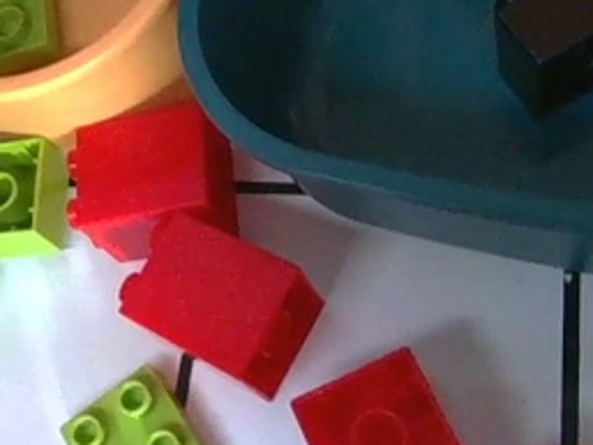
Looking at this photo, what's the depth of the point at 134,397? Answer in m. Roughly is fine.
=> 0.25 m.
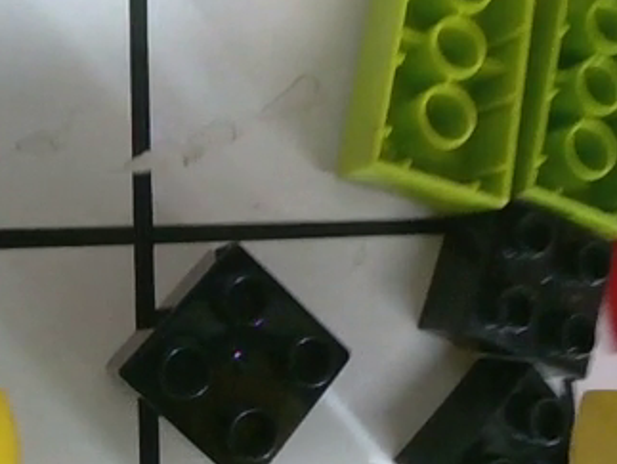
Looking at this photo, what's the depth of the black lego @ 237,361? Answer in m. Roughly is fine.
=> 0.14 m.
